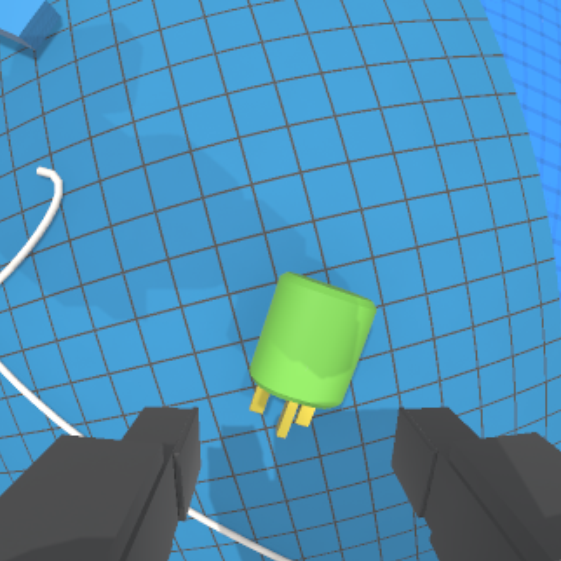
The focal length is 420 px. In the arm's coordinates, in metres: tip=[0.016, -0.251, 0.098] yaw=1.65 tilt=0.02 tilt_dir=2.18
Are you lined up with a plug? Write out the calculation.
Plug: pixel (309, 347)
Going straight down, the gripper lands at: (289, 391)
Offset right in the image ≈ 0.006 m
Offset up in the image ≈ 0.018 m
Image right, in the arm's axes = (cos(yaw), sin(yaw)) = (cos(1.65), sin(1.65)) = (-0.079, 0.997)
Image up, in the arm's axes = (-sin(yaw), cos(yaw)) = (-0.997, -0.079)
Move = offset right × image right + offset up × image up = 0.006 × (-0.079, 0.997) + 0.018 × (-0.997, -0.079) = (-0.018, 0.005) m
Goal = tip + move = (0.016, -0.251) + (-0.018, 0.005) = (-0.002, -0.246) m
Distance to move = √((-0.018)² + 0.005²) = 0.019 m
Lined up (within 0.02 m)? 0.019 < 0.02, so yes
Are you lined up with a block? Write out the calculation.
Block: pixel (11, 18)
Going straight down, the gripper lands at: (289, 391)
Offset right in the image ≈ -0.138 m
Offset up in the image ≈ 0.175 m
Image right, in the arm's axes = (cos(yaw), sin(yaw)) = (cos(1.65), sin(1.65)) = (-0.079, 0.997)
Image up, in the arm's axes = (-sin(yaw), cos(yaw)) = (-0.997, -0.079)
Move = offset right × image right + offset up × image up = -0.138 × (-0.079, 0.997) + 0.175 × (-0.997, -0.079) = (-0.164, -0.151) m
Goal = tip + move = (0.016, -0.251) + (-0.164, -0.151) = (-0.148, -0.402) m
Distance to move = √((-0.164)² + (-0.151)²) = 0.223 m
Lined up (within 0.02 m)? 0.223 ≥ 0.02, so no
